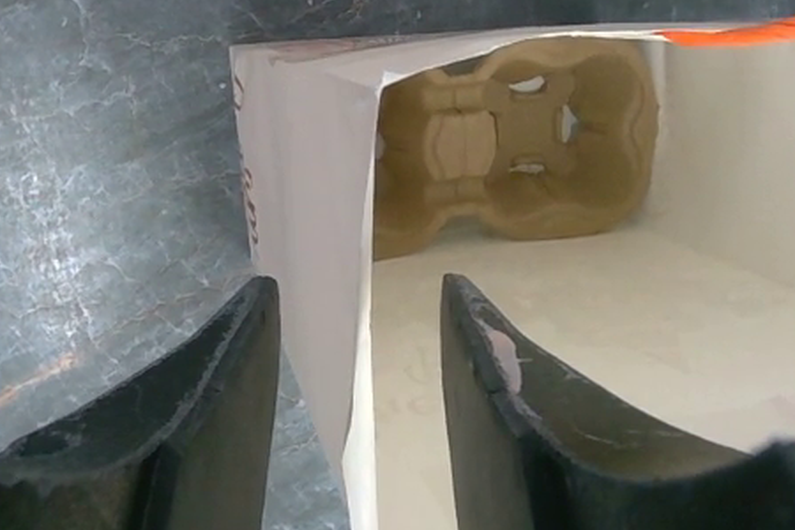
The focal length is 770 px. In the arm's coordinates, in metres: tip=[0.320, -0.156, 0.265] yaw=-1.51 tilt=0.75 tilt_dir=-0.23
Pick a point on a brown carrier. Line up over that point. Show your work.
Brown carrier: pixel (507, 131)
Spot straight below the gripper: (233, 150)
Offset right in the image ≈ 0.142 m
Offset up in the image ≈ 0.007 m
Image right, in the arm's axes = (cos(yaw), sin(yaw)) = (cos(-1.51), sin(-1.51)) = (0.061, -0.998)
Image up, in the arm's axes = (-sin(yaw), cos(yaw)) = (0.998, 0.061)
Move = offset right × image right + offset up × image up = 0.142 × (0.061, -0.998) + 0.007 × (0.998, 0.061) = (0.016, -0.141) m
New position = tip + move = (0.320, -0.156) + (0.016, -0.141) = (0.336, -0.297) m
Distance to move = √(0.016² + (-0.141)²) = 0.142 m
Lined up before moving (within 0.02 m)? 0.142 ≥ 0.02, so no
